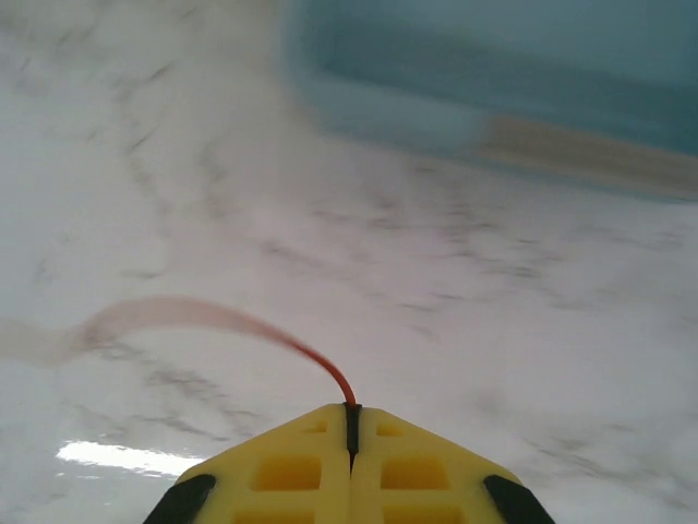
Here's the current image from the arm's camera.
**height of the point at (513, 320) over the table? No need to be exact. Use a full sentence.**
Relative to the table, the height of the point at (513, 320) is 0 millimeters.

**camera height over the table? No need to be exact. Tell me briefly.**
The camera is 213 millimeters above the table.

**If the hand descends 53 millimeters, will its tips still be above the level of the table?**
Yep

